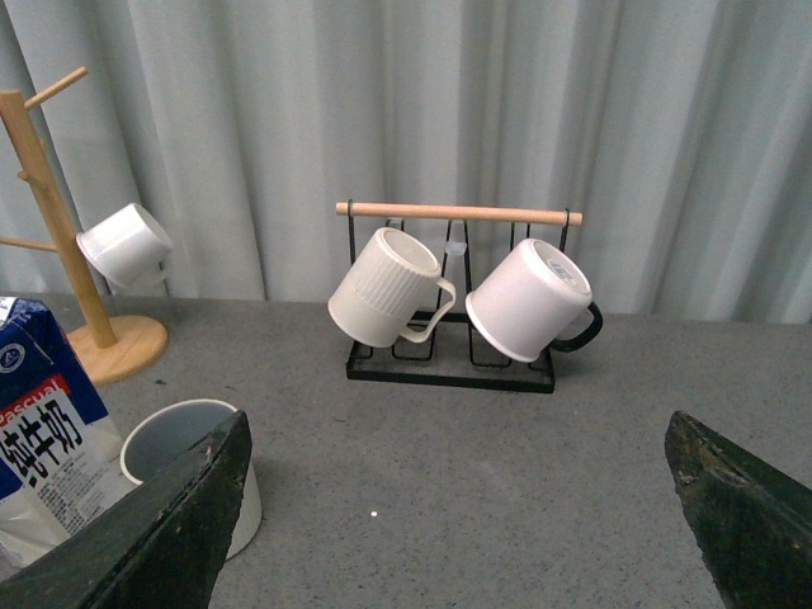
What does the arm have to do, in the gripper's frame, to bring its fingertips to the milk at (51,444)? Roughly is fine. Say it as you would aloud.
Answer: nine inches to the left, then six inches down, then five inches forward
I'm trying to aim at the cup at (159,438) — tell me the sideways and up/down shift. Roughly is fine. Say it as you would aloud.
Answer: seven inches to the left, then eight inches down
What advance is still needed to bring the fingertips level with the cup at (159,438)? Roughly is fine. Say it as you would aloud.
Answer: eight inches
